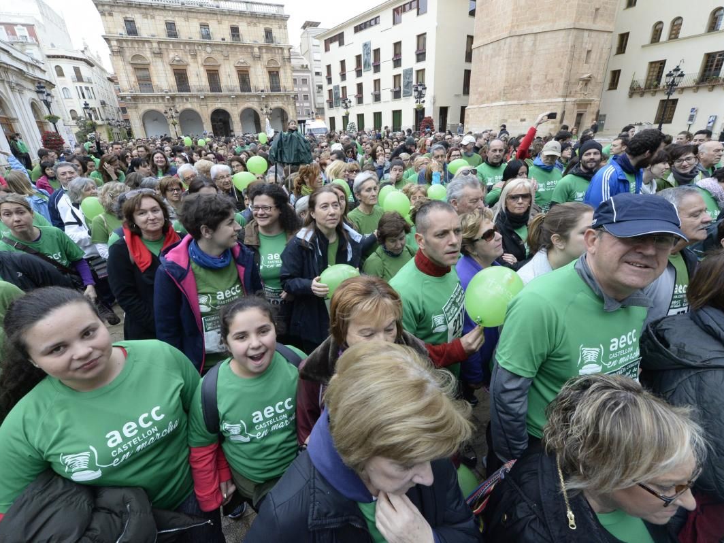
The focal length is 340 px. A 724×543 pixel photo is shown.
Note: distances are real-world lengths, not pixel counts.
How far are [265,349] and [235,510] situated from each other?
55.0 inches

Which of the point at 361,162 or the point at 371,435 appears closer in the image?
the point at 371,435

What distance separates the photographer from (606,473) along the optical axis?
3.67 feet

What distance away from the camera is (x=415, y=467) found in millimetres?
1084

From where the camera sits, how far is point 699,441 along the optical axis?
121cm

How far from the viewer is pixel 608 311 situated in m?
1.70

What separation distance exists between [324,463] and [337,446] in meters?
0.12

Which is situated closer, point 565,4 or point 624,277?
point 624,277

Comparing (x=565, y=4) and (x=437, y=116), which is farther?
(x=437, y=116)

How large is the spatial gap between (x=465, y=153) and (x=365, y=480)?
325 inches

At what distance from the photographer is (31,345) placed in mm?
1357

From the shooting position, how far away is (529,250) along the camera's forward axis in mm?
3130

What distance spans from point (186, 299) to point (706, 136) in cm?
1020

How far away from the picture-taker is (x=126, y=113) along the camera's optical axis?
2396 inches

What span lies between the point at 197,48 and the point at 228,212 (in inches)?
1740

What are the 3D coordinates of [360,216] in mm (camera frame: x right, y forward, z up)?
(-29, 4247, 682)

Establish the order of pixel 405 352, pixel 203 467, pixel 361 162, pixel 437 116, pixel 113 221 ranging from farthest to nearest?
pixel 437 116, pixel 361 162, pixel 113 221, pixel 203 467, pixel 405 352

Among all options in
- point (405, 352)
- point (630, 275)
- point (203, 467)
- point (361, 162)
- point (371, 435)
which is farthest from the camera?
point (361, 162)

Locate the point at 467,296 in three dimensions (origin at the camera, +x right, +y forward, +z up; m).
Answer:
(0.69, 2.27, -0.16)

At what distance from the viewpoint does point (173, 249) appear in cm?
253

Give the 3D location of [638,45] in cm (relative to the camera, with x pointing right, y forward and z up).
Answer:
(1955, 2471, 1599)

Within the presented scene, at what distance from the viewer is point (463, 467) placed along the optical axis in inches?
76.3

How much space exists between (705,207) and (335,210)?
271 centimetres
